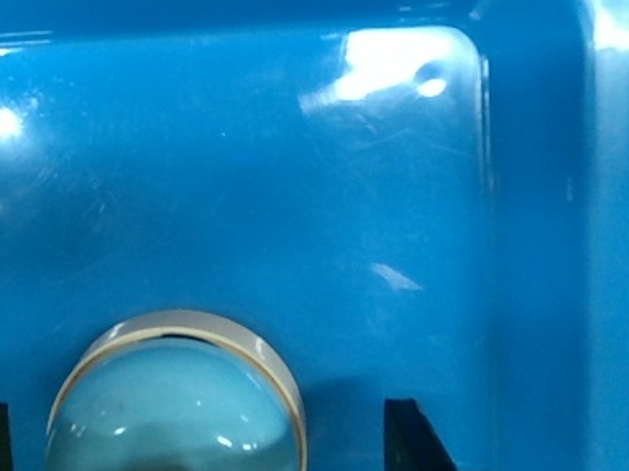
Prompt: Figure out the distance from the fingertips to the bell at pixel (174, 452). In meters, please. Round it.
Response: 0.03m

